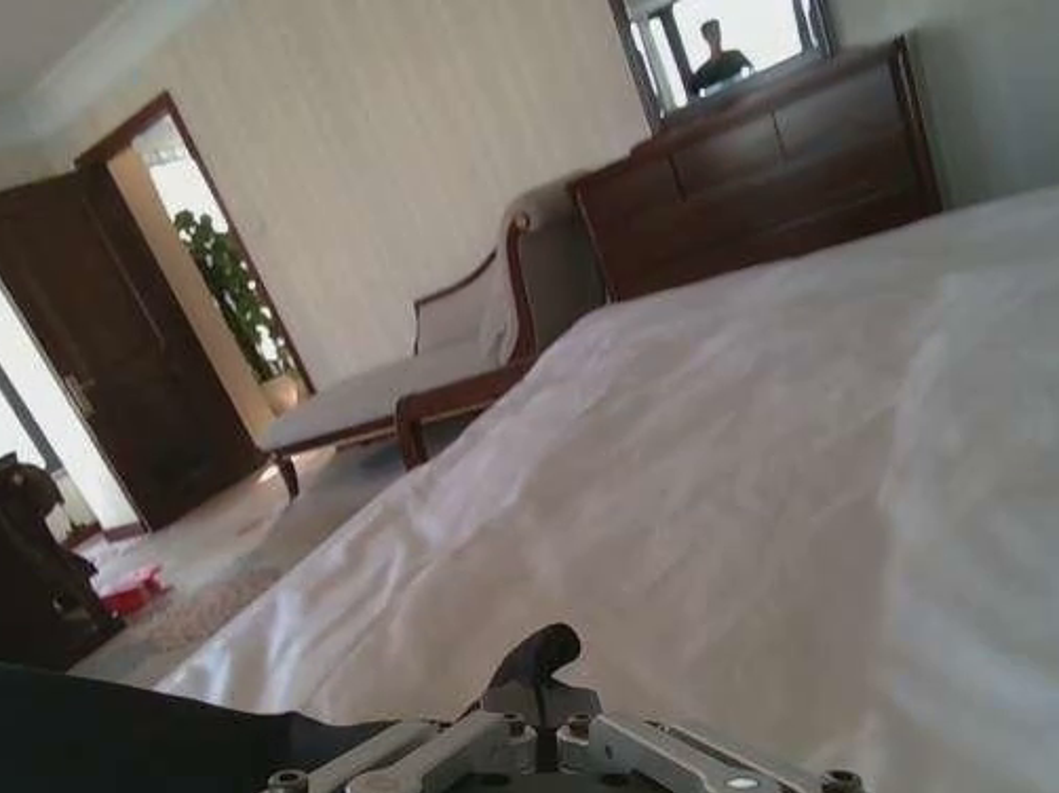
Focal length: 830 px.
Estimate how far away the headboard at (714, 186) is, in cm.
265.1
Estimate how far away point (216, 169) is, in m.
4.308
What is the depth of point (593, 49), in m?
3.191
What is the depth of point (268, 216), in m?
4.303
